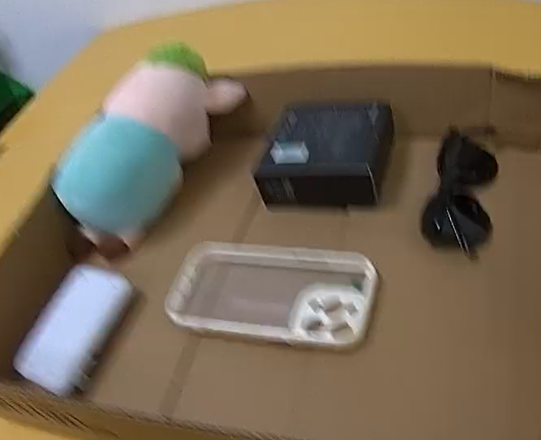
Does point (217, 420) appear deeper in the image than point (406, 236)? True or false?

false

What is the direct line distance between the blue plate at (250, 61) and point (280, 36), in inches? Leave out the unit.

blue plate not found

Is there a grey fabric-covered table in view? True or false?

false

